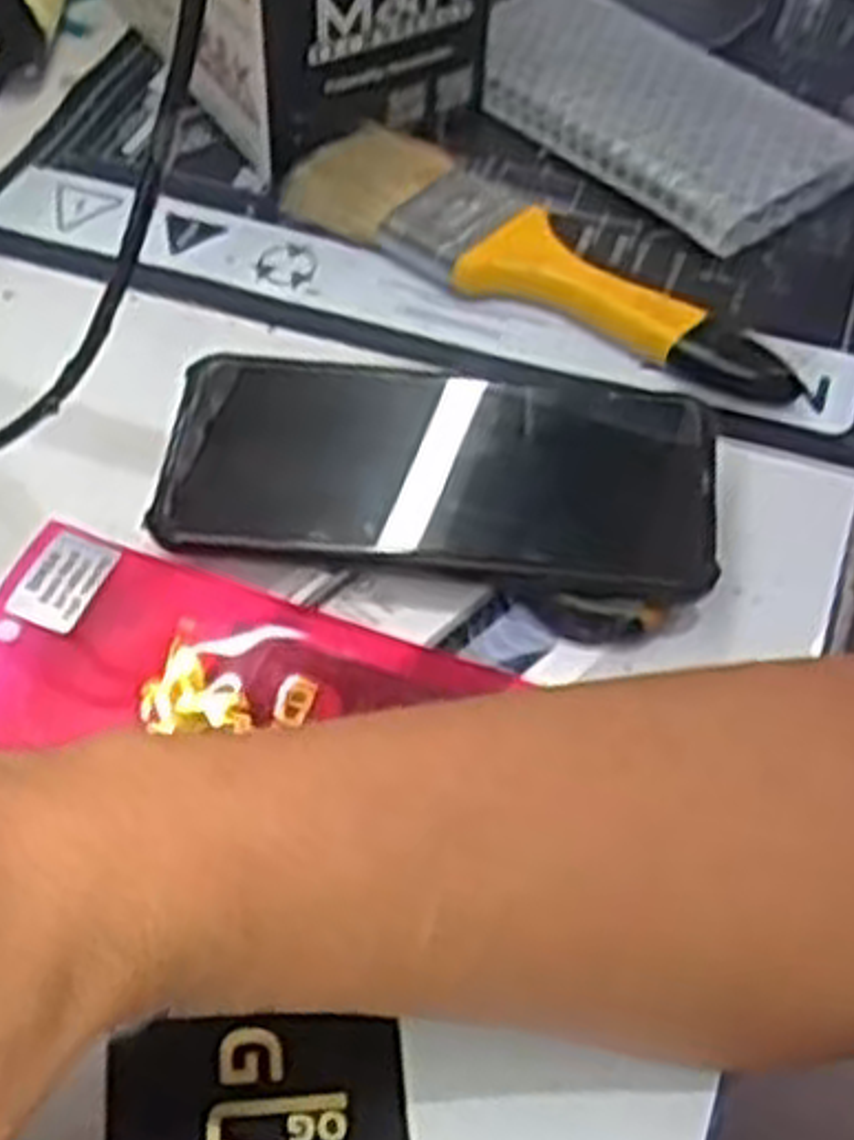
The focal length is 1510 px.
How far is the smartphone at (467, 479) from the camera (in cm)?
45.9
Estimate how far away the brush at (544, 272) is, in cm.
54.2
